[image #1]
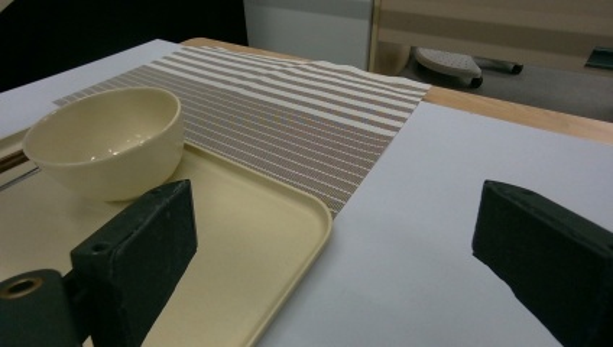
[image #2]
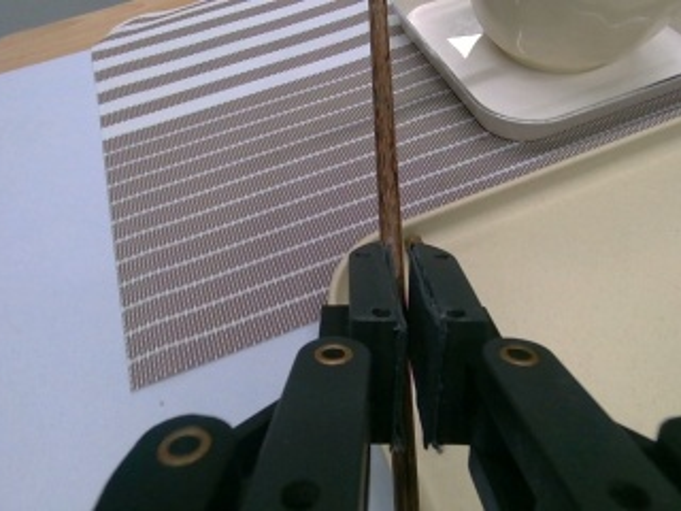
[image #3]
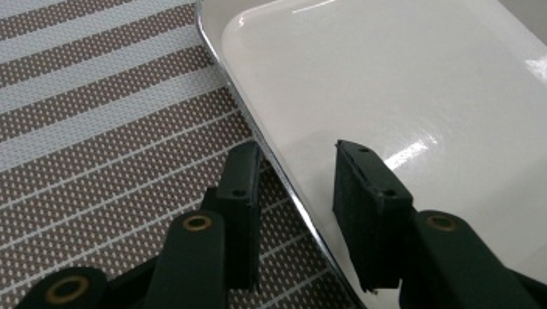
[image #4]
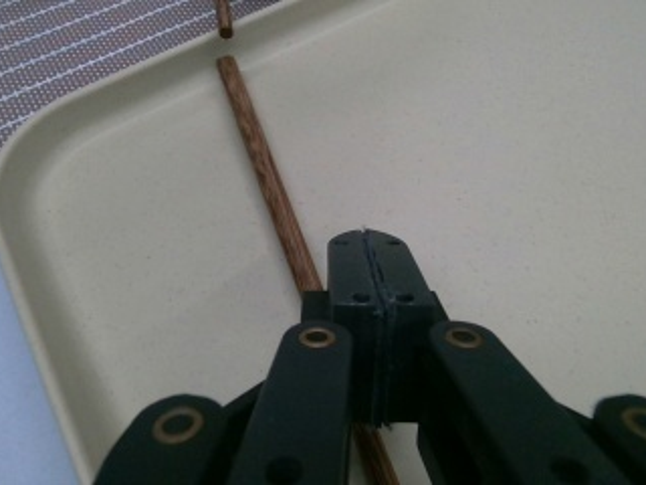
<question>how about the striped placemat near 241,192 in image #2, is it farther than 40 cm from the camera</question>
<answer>No</answer>
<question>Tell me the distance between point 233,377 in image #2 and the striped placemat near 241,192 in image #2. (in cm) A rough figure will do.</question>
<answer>roughly 9 cm</answer>
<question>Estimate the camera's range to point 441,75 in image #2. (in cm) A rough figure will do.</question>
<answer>It's roughly 26 cm from the lens.</answer>
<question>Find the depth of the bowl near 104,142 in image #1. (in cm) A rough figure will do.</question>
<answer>That's 32 cm.</answer>
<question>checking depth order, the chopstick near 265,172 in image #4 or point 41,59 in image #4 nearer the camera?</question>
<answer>The chopstick near 265,172 in image #4 is nearer.</answer>
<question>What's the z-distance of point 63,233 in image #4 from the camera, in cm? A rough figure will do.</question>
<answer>Estimated at 12 cm.</answer>
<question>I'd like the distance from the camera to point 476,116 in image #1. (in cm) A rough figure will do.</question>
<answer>About 37 cm from the camera.</answer>
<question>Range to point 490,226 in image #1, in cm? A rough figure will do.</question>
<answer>I'd estimate 9 cm.</answer>
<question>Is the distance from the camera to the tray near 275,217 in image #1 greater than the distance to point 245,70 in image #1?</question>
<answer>No</answer>
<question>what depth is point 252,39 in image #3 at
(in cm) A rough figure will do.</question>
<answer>It's 14 cm away.</answer>
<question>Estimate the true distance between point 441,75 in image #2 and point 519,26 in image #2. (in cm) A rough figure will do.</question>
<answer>About 5 cm.</answer>
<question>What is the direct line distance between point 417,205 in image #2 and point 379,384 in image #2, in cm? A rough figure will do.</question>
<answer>They're about 15 cm apart.</answer>
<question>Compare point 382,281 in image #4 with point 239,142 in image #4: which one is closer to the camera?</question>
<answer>Point 382,281 in image #4, by the look of it.</answer>
